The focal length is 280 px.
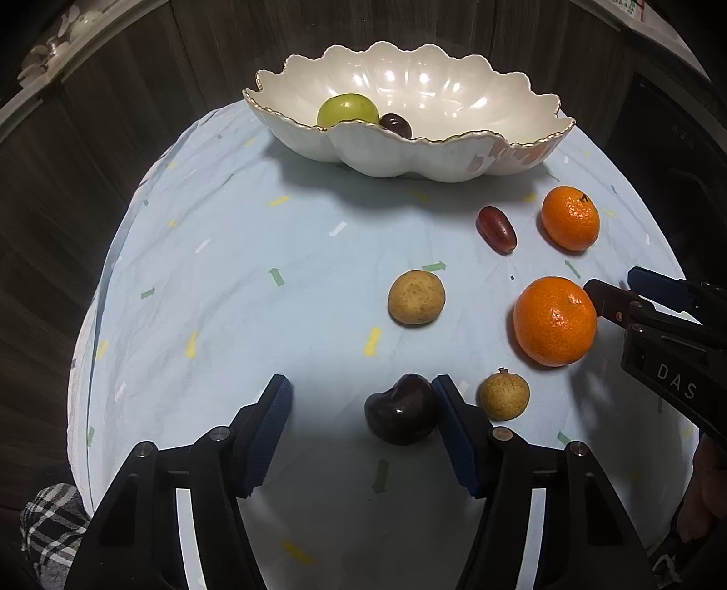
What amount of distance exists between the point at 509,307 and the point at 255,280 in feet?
0.470

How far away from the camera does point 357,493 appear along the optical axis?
101 millimetres

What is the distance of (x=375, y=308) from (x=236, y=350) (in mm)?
75

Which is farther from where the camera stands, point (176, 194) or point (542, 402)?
point (176, 194)

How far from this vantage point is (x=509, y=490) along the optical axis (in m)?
0.051

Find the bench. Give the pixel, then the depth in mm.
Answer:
(227, 281), 152 mm

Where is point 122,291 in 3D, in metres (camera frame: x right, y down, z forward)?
(-0.179, -0.013, 0.154)

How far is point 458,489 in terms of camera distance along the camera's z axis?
3.86 inches

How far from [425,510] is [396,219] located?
16.2 cm

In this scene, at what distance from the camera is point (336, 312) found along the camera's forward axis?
0.462ft

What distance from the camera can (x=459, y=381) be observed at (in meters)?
0.122

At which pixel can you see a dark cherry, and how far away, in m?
[402,408], 0.098 m

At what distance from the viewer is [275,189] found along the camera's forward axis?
188 millimetres

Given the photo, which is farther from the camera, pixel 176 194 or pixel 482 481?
pixel 176 194

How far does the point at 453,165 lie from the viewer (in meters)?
0.135

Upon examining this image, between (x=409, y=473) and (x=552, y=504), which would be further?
(x=409, y=473)

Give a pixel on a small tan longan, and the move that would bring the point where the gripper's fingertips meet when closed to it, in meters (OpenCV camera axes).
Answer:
[504,394], offset (0.061, 0.001, -0.028)

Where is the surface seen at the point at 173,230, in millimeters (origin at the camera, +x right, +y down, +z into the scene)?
(-145, -61, 177)

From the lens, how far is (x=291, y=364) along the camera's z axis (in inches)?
5.08

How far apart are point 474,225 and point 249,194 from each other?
16.3 cm
